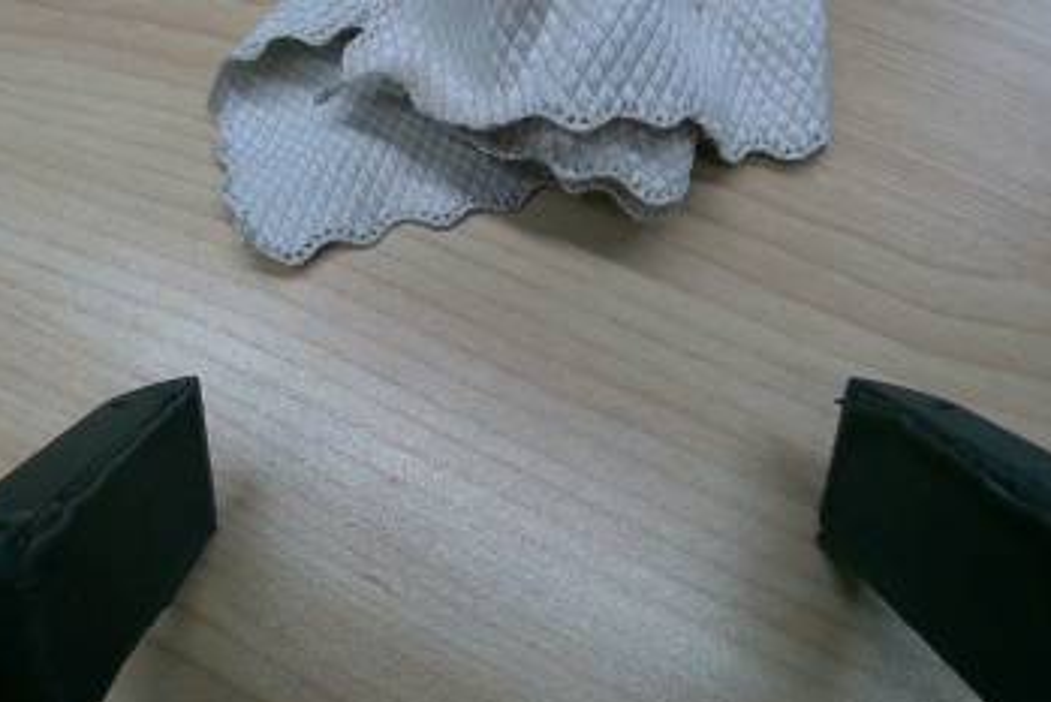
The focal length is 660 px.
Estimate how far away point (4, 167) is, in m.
0.13
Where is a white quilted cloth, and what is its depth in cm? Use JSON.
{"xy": [486, 97], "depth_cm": 11.1}
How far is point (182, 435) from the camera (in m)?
0.07
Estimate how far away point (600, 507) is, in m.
0.10
